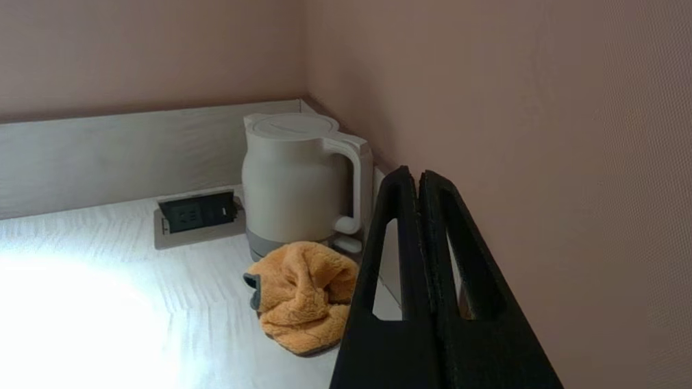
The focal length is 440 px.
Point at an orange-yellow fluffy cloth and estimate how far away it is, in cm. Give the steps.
Location: (301, 295)
Endpoints: (292, 242), (326, 349)
Span in pixels = √((326 − 292)² + (349 − 242)²) = 112 px
True span ≈ 12.7 cm
Depth = focal length × true span / span in pixels = 440 × 12.7 / 112 = 49.9 cm
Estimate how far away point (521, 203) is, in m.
0.35
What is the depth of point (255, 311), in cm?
53.0
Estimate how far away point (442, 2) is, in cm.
39.3
